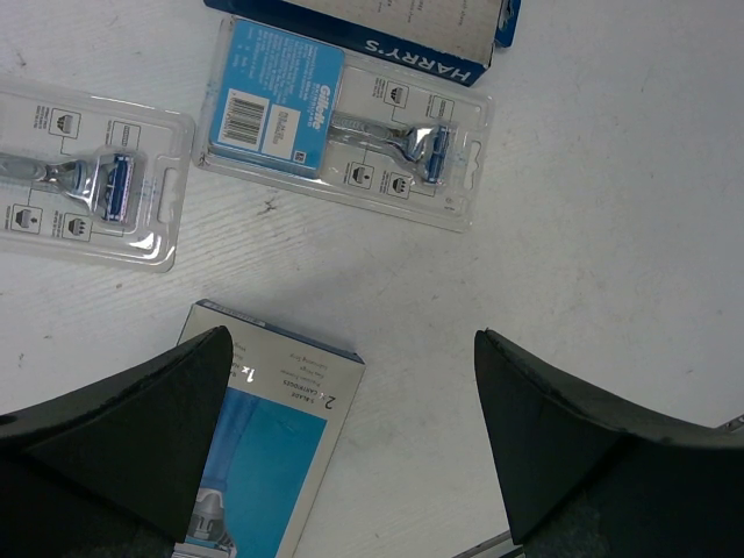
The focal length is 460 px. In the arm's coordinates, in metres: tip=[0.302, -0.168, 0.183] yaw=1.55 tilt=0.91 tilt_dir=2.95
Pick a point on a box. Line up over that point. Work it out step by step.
Box: pixel (293, 384)
Going straight down, the gripper lands at: (313, 310)
Gap right in the picture ≈ -0.014 m
Gap up in the picture ≈ -0.043 m
Picture right, in the arm's axes = (cos(yaw), sin(yaw)) = (cos(1.55), sin(1.55)) = (0.021, 1.000)
Picture up, in the arm's axes = (-sin(yaw), cos(yaw)) = (-1.000, 0.021)
Move = gap right × picture right + gap up × picture up = -0.014 × (0.021, 1.000) + (-0.043) × (-1.000, 0.021) = (0.043, -0.015) m
New position = tip + move = (0.302, -0.168) + (0.043, -0.015) = (0.345, -0.183) m
Length of the move = √(0.043² + (-0.015)²) = 0.046 m
Lined up before moving (within 0.02 m)? 0.046 ≥ 0.02, so no
